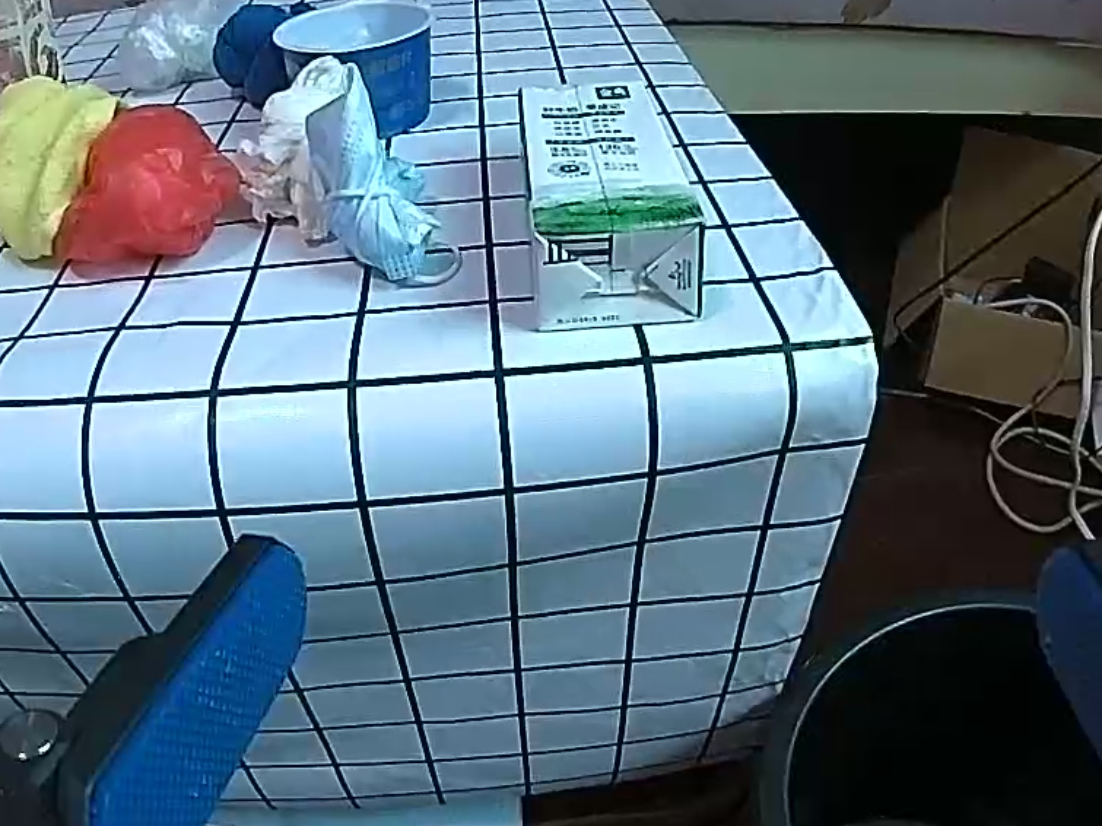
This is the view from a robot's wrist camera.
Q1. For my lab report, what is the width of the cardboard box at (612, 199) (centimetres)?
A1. 5.4 cm

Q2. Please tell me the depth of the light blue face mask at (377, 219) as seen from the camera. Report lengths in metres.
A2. 0.297 m

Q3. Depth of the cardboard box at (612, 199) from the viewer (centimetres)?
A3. 28.0 cm

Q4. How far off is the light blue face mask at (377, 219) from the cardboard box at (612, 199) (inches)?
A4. 3.3 in

